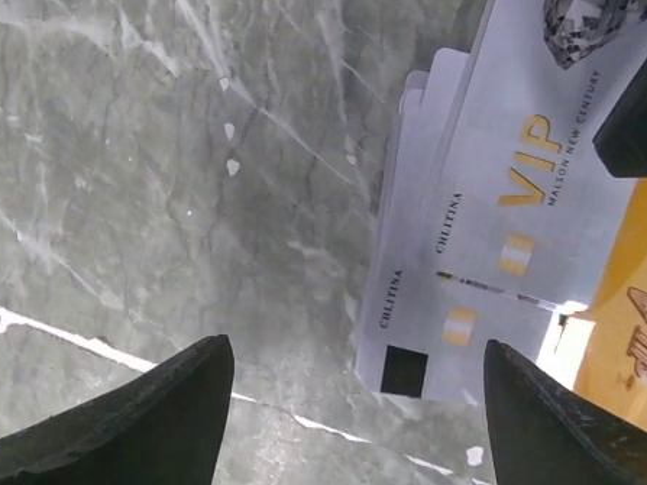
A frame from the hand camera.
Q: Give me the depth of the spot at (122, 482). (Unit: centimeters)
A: Roughly 8.9 centimeters from the viewpoint.
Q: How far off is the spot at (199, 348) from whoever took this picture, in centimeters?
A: Roughly 13.6 centimeters.
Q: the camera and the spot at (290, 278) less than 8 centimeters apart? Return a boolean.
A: false
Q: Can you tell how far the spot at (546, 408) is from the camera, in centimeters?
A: 9.5 centimeters, roughly.
